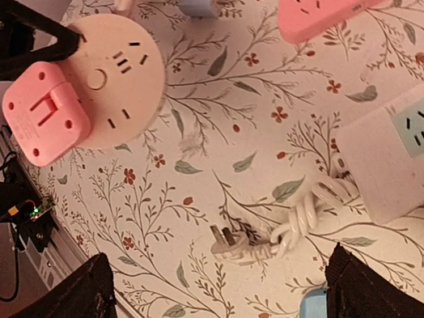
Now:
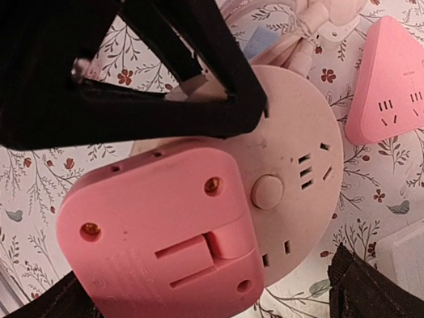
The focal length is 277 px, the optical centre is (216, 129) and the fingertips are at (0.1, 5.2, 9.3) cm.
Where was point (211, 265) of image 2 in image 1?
[50, 112]
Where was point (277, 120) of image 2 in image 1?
[92, 40]
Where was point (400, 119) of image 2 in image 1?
[325, 2]
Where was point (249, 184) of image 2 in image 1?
[84, 77]
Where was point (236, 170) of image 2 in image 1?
[55, 67]
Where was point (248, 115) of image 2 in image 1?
[63, 44]
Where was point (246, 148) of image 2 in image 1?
[77, 60]
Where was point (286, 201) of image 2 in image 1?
[111, 82]
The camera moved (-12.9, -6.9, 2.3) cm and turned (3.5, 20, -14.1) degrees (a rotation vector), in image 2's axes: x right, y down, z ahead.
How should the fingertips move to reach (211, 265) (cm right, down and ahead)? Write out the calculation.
Same point in image 1: (50, 112)
Lens distortion: too large to triangulate
Depth ≈ 7.6 cm
Right of the camera ≈ -0.2 cm
Down from the camera ≈ 4.1 cm
From the fingertips = (right, down, depth) - fingertips = (-0.2, 4.1, 7.6) - (0.1, 5.2, 9.3) = (-0.3, -1.1, -1.7) cm
Is that point where the fingertips would close? maybe
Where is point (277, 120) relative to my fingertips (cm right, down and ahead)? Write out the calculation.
Same point in image 1: (92, 40)
Lens distortion: large, but it mostly cancels out here
With the camera's turn undone = (92, 40) rotated by (-3.5, -20, 14.1) degrees = (-13, -8)
Shift in x = -13 - 277 = -290 px
Pixels from centre = -13 - 216 = -229 px
Depth = (focal length × move right - pixels from centre × move ahead) / shift = (277 × (-12.9) - (-229) × 2.3) / (-290) = (-3573.3 - (-526.7)) / (-290) = -3046.6 / (-290) = 10.5 cm
Right of the camera = (x - centre x) × depth / focal length = (277 - 216) × 10.5 / 277 = 2.3 cm
Down from the camera = (y - centre y) × depth / focal length = (120 - 129) × 10.5 / 277 = -0.3 cm
From the fingertips = (right, down, depth) - fingertips = (2.3, -0.3, 10.5) - (0.1, 5.2, 9.3) = (2.2, -5.5, 1.2) cm
Is that point where the fingertips would close? no
